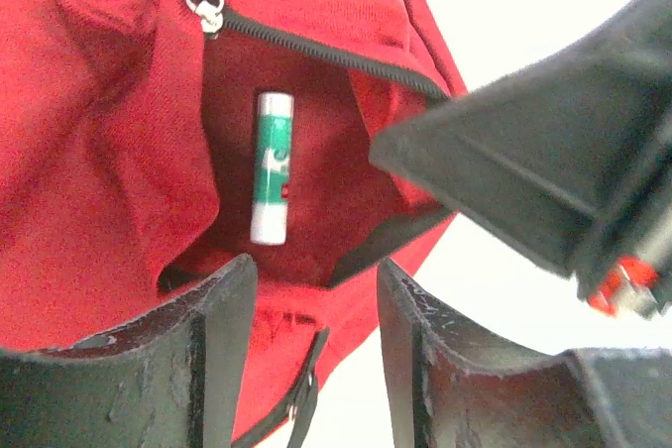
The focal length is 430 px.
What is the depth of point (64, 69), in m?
0.16
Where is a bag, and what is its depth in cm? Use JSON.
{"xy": [84, 153], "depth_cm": 18.5}
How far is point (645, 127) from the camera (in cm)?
10.3
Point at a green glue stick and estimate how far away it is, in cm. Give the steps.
Pixel: (268, 229)
Edge pixels: (267, 245), (276, 92)
Size in the image = sqrt((276 - 267)^2 + (245 - 92)^2) = 153 px
Physical size ≈ 7.9 cm
Distance from the camera = focal length * physical size / size in the image = 430 * 7.9 / 153 = 22.2 cm
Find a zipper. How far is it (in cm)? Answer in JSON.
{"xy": [218, 17], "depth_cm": 13.8}
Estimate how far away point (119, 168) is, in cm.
19.4
